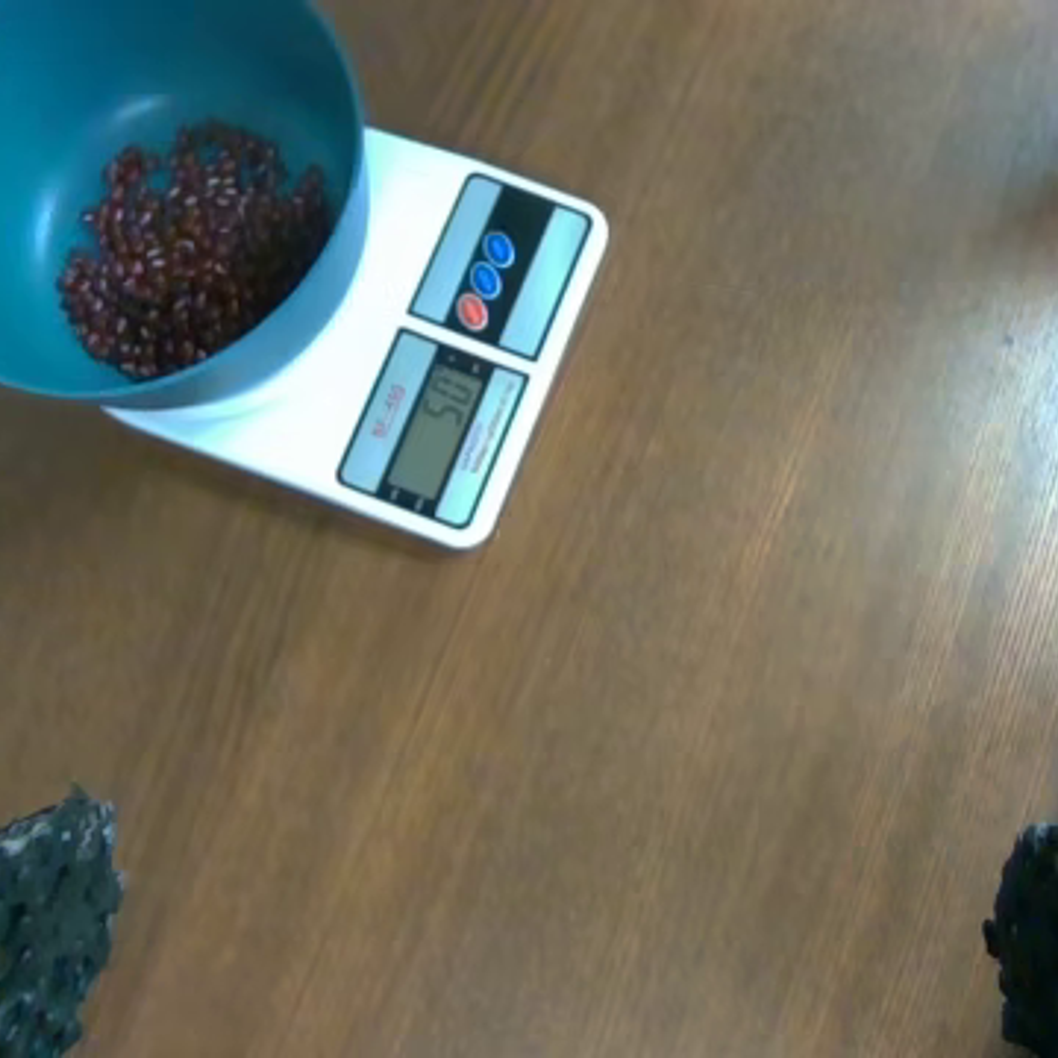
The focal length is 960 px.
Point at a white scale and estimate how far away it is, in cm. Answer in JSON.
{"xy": [389, 424], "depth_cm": 37.4}
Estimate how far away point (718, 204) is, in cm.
40.8
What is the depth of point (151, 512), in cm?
39.6
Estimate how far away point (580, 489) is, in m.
0.39
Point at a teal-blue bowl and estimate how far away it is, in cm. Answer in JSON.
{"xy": [51, 83], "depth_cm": 35.8}
